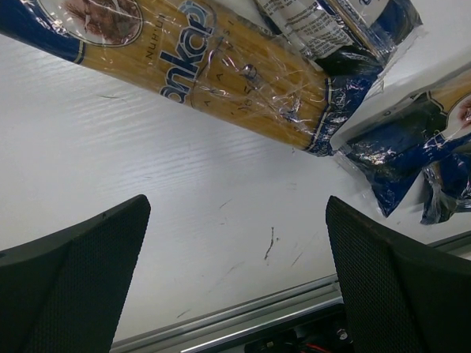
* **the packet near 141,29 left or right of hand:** left
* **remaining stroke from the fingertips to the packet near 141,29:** 3 inches
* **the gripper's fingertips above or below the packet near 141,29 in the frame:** below
